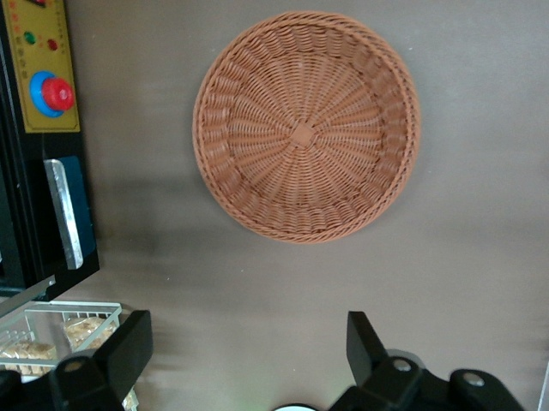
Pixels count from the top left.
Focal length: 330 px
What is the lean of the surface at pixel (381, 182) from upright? 27 degrees
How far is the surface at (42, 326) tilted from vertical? 89 degrees
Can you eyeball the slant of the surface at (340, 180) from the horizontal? 3 degrees
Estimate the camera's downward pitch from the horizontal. 72 degrees
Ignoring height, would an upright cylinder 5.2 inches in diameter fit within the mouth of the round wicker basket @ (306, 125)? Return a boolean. true
